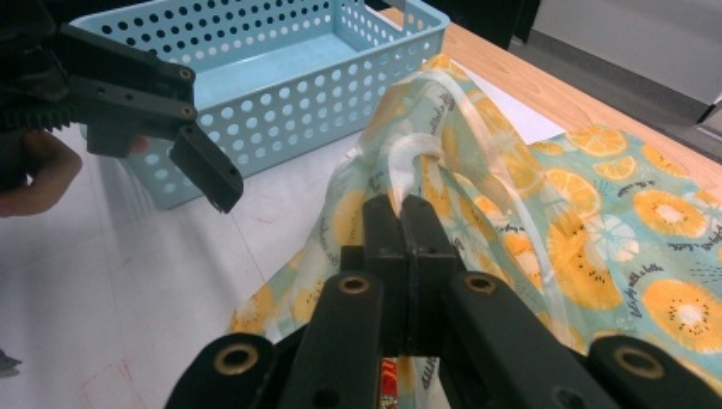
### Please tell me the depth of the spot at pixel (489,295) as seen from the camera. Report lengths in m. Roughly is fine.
0.07 m

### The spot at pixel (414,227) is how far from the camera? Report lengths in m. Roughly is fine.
0.09 m

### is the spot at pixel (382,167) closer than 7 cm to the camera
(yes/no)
no

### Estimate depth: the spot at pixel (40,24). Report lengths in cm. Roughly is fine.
14 cm

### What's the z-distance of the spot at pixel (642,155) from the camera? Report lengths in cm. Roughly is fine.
30 cm

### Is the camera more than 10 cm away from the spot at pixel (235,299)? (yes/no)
yes

